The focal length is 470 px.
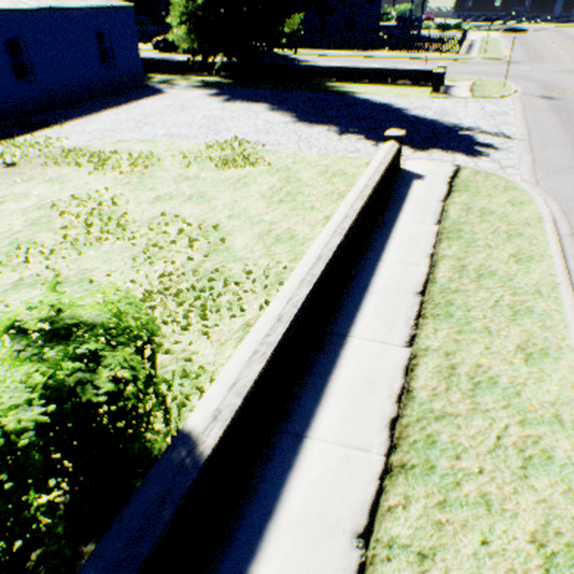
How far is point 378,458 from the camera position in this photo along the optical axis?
175 inches

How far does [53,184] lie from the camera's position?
38.8ft

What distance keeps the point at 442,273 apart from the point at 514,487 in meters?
3.97

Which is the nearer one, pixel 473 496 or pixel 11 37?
pixel 473 496

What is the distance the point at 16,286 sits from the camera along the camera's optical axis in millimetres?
7642

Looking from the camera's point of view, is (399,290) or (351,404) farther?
(399,290)

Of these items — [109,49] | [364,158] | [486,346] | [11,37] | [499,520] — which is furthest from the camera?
[109,49]

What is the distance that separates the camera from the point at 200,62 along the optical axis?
82.4ft

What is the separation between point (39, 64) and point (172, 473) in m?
21.0

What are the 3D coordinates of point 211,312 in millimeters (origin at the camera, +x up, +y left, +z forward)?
(-380, 1079, 6835)

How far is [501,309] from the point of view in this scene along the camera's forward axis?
21.5 feet

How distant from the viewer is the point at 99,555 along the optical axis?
3.01 m

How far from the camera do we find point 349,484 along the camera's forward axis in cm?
421

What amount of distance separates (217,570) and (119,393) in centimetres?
157

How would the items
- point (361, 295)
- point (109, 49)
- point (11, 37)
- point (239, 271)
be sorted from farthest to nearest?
point (109, 49)
point (11, 37)
point (239, 271)
point (361, 295)

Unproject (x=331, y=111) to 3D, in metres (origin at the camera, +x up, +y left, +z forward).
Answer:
(6.98, -1.83, 19.02)

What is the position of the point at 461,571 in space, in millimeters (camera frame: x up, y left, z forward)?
(-2205, -1354, 3505)

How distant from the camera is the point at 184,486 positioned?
348 centimetres

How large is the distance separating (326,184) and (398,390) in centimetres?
728

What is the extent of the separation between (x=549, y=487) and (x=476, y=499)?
714 millimetres

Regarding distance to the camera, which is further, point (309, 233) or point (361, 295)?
point (309, 233)

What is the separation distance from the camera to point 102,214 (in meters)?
10.0

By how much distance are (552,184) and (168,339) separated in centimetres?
987
